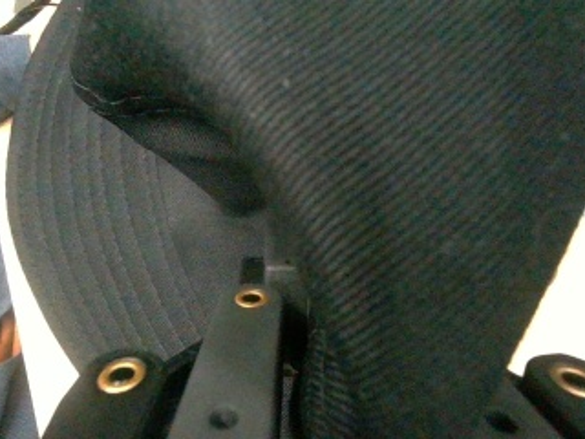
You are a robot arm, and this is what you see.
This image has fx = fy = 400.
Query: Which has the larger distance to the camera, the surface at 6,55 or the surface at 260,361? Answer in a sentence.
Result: The surface at 6,55 is the more distant one.
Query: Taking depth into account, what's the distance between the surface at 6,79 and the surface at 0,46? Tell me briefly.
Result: ~31 mm
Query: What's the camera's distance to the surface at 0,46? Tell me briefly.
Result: Around 365 mm.
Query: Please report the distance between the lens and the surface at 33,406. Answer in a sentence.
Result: It's roughly 368 mm from the lens.
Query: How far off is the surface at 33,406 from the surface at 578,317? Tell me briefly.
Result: Around 529 mm, point to point.
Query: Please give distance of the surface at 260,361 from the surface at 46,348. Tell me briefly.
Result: Around 384 mm.
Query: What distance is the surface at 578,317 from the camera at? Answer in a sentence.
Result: It's 392 mm away.
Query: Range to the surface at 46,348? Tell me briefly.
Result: Roughly 358 mm from the viewpoint.
